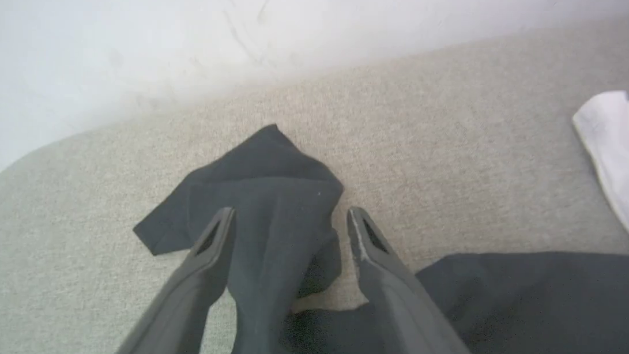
Measured in 3D, the distance from the spot at pixel (12,315) to the spot at pixel (379,5) is 0.421 m.
The distance from the camera to the spot at pixel (222,111) is 0.264 m.
Measured point to point, the spot at pixel (455,33) and the spot at pixel (432,130) are 0.216 m apart.
The camera is separated from the spot at pixel (432,130) by 0.208 m.
From the spot at pixel (128,77) to the spot at pixel (385,174) it is 0.360 m.
